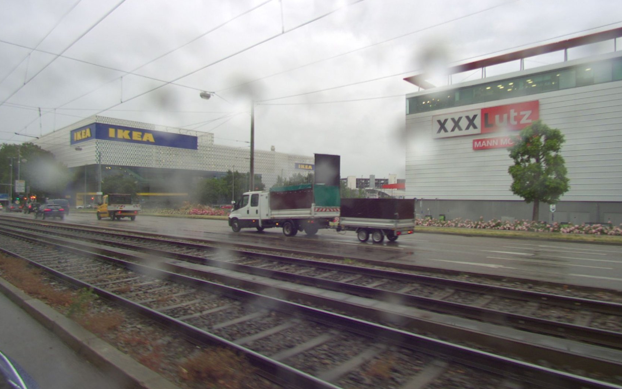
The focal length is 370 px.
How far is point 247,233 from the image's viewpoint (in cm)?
1953

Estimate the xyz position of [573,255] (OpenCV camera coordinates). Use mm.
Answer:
(7765, 1735, 10953)

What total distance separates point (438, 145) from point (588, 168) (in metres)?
23.9

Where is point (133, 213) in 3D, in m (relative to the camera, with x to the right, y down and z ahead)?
(-15.82, 1.61, 33.07)

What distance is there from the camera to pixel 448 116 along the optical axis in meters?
69.8

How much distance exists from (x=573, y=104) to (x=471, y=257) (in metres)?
60.8

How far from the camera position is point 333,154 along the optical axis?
30.2 meters

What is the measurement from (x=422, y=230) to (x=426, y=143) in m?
62.4

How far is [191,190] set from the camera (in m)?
63.3

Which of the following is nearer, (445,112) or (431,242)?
(431,242)

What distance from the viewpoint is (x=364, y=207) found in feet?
49.4

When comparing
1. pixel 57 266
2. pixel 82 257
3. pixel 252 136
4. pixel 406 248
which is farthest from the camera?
pixel 252 136

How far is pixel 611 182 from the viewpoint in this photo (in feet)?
177

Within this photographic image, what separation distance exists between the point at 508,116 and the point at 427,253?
202 feet

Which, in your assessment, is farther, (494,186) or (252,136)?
(494,186)

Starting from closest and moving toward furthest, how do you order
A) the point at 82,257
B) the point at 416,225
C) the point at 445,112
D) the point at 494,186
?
the point at 82,257 → the point at 416,225 → the point at 494,186 → the point at 445,112

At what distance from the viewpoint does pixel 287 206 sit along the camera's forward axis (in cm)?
1767

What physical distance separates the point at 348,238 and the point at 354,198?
71.7 inches

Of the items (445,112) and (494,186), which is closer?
(494,186)

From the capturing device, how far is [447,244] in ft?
44.9

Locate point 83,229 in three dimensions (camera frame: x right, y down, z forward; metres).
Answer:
(-13.75, 2.05, 22.37)

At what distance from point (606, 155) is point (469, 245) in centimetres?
5639

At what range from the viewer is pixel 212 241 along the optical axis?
46.7 ft
